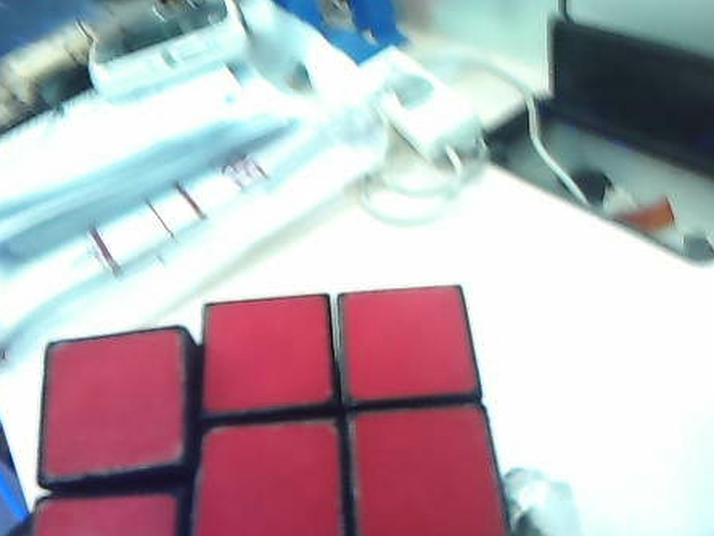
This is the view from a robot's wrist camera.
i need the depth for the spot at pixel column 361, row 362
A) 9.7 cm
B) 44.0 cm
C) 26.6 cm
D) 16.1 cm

A

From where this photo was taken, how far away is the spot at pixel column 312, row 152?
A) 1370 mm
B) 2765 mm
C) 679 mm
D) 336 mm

C

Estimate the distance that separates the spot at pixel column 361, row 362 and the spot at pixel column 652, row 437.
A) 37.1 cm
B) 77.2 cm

A

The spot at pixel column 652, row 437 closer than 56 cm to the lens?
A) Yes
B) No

A

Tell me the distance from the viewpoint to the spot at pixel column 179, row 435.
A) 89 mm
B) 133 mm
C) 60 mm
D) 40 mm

A

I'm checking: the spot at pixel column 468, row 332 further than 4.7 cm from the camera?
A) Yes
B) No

A

